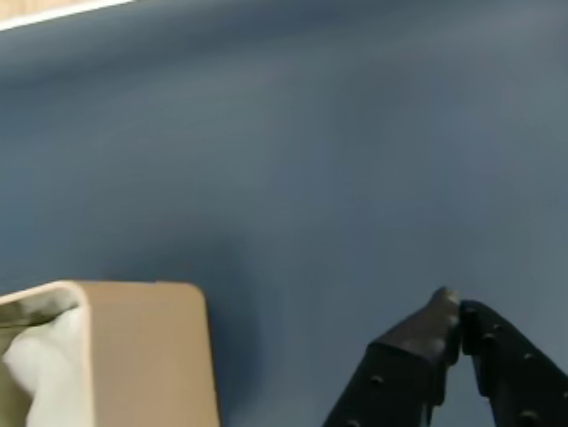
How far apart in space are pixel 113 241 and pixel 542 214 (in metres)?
0.127

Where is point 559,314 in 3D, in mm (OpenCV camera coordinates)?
(76, 30, 218)

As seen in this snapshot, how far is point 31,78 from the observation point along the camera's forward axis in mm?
265

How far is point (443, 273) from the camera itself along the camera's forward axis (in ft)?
0.744

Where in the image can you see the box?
(154, 392)

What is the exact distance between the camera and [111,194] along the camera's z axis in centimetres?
24.9

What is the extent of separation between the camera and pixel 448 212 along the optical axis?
0.232 m

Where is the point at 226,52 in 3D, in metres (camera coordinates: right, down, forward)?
(-0.019, -0.051, 0.258)

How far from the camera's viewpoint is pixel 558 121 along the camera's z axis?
0.235m

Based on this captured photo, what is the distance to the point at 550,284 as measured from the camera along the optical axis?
0.221 meters

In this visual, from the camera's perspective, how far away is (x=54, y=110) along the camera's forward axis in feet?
0.854

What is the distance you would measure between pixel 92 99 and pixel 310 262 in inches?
3.55

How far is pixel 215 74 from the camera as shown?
0.841ft

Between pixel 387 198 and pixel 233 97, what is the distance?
0.190ft

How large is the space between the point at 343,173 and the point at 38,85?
0.354 feet
